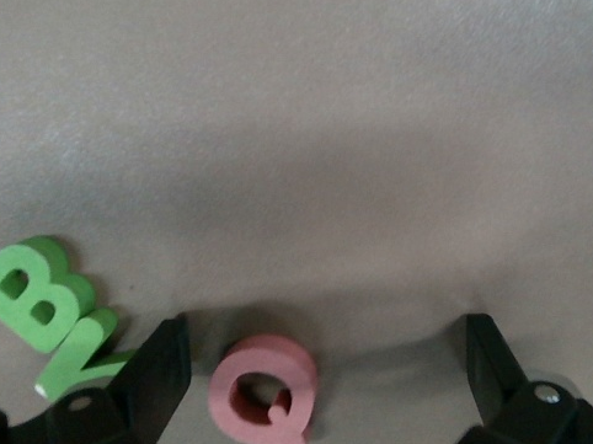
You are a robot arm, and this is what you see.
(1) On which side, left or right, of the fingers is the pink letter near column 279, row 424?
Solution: left
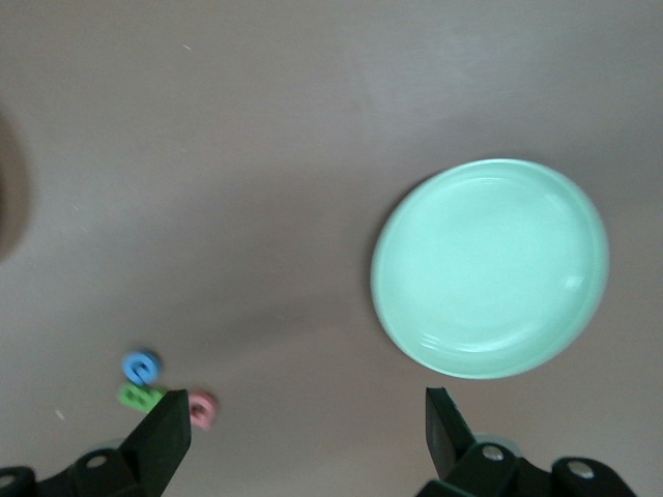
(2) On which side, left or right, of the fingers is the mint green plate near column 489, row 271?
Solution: right
